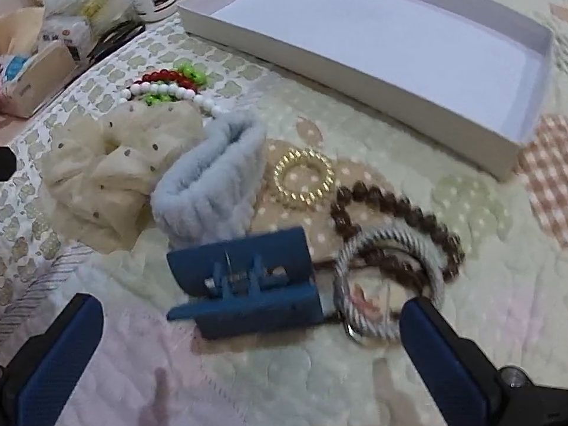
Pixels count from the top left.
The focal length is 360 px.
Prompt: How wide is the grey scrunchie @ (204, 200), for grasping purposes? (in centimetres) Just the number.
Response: 5.1

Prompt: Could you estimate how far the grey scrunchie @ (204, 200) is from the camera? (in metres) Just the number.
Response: 0.174

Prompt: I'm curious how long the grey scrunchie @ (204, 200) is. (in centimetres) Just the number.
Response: 8.0

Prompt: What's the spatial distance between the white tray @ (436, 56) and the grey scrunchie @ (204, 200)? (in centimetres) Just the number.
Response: 24.2

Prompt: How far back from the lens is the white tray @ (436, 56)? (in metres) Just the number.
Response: 0.269

